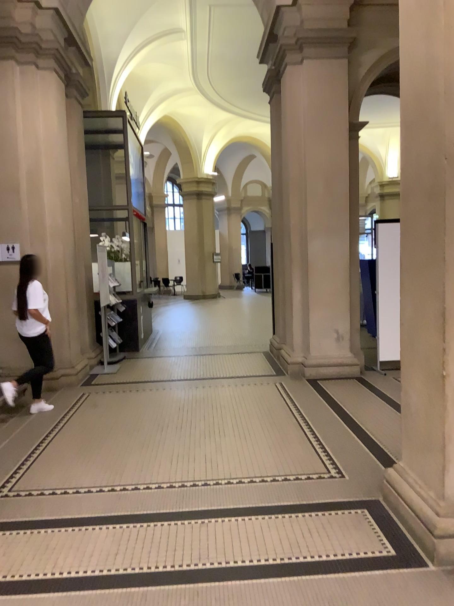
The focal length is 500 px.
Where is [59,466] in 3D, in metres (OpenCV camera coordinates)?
(-1.29, 1.26, 3.85)

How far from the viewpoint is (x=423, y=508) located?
8.68 ft

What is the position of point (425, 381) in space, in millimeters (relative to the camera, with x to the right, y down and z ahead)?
(1068, 431, 2717)

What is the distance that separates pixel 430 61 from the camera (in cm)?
244

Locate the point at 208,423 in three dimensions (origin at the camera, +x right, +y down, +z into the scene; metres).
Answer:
(-0.18, 1.14, 4.68)

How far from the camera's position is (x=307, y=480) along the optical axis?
348cm

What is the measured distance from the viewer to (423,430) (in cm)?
273

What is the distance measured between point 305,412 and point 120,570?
2709 mm

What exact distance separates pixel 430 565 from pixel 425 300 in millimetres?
1327

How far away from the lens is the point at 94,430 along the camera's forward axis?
4.58m

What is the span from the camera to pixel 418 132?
2566mm

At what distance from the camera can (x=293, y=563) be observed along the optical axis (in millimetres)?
2553

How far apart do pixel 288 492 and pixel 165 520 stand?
83 centimetres

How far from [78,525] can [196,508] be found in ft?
2.32

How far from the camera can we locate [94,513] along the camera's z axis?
312cm

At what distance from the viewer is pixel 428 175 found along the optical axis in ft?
8.50

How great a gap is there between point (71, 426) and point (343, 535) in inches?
113
